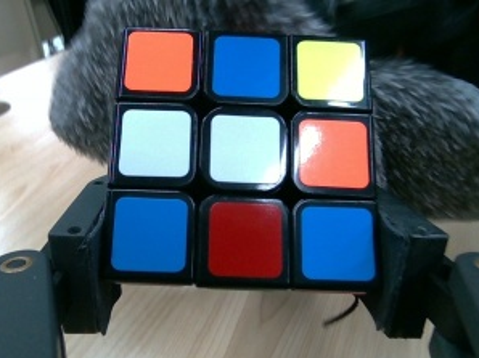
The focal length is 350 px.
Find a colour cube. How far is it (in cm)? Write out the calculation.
Location: (241, 211)
Edge pixels: (111, 154), (372, 166)
Span in the image = sqrt((372 - 111)**2 + (166 - 154)**2) = 261 px
Actual span ~ 6.2 cm
Distance = focal length * actual span / span in the image = 350 * 6.2 / 261 = 8.3 cm
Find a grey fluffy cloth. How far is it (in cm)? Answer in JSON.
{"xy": [454, 162], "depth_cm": 12.1}
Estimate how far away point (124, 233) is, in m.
0.082
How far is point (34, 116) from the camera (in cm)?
39.9
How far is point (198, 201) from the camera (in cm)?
8.6
